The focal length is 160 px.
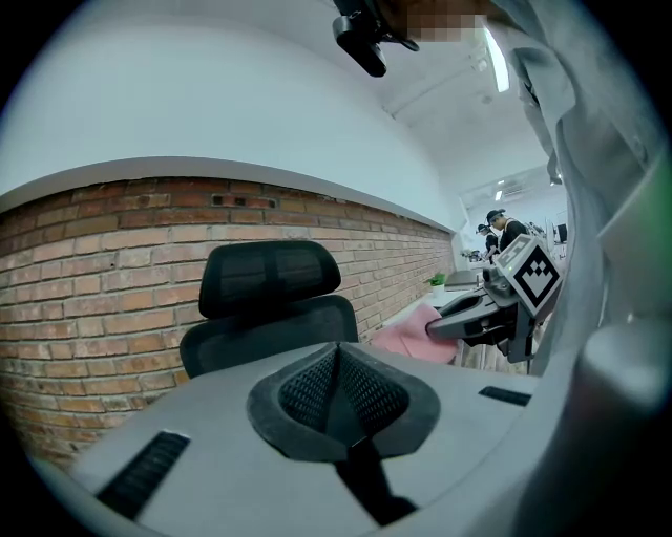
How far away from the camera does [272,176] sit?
1.953 ft

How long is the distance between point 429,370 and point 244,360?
1.568ft

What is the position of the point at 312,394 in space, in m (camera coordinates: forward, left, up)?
(0.076, 0.015, -0.077)

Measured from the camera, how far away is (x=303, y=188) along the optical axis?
737 millimetres

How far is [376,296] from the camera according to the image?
38.55 inches

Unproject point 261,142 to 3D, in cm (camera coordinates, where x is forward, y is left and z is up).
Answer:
(52.1, 31.5, 51.2)

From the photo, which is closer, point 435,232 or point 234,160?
point 234,160

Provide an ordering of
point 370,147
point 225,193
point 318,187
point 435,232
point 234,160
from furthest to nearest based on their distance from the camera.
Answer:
1. point 435,232
2. point 370,147
3. point 318,187
4. point 225,193
5. point 234,160

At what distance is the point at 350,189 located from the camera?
0.83 metres

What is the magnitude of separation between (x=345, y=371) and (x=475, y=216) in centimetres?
504.6

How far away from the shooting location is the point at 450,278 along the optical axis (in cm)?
227.4

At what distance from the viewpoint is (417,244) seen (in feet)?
5.46

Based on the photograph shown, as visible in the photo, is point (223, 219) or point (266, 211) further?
point (266, 211)

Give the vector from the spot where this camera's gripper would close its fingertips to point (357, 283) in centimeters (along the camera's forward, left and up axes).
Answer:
(78.8, -10.7, -5.9)

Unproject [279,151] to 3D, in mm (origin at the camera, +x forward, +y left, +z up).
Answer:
(570, 248, 487)

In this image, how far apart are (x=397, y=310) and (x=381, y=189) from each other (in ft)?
2.95

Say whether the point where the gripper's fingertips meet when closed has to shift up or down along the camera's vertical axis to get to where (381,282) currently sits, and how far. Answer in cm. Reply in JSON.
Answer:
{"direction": "down", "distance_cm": 7.2}

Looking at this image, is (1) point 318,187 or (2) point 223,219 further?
(1) point 318,187

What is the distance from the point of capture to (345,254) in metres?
0.89

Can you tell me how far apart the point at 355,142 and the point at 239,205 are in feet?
3.10

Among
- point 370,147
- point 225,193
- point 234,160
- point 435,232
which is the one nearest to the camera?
point 234,160

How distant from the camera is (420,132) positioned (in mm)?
2306

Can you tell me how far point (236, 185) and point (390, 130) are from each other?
1892 millimetres

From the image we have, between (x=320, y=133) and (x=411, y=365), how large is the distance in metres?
1.09

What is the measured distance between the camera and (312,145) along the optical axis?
0.70 metres

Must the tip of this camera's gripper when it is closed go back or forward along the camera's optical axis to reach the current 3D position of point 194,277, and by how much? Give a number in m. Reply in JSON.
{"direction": "forward", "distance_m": 0.305}

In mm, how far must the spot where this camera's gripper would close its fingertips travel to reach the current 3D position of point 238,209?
672
